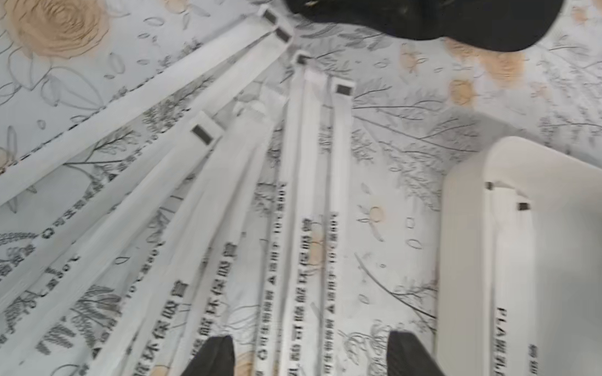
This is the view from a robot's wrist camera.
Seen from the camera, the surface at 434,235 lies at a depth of 0.22 m.
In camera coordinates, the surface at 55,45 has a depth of 0.15 m.
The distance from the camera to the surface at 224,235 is 0.17 m.
